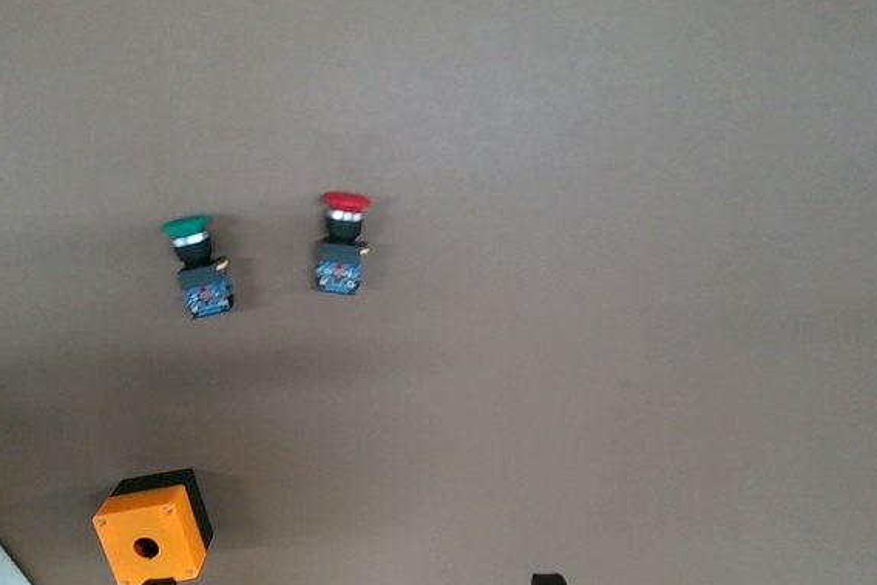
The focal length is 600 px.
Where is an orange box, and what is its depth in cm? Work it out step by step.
Position in the image: (153, 536)
Edges: (100, 539), (208, 520)
Apparent size = √((208 − 100)² + (539 − 520)²) = 110 px
Actual size ≈ 9.3 cm
Distance = focal length × actual size / apparent size = 600 × 9.3 / 110 = 50.7 cm
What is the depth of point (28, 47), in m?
0.444
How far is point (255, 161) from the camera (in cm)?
47.9
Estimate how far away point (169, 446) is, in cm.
55.9
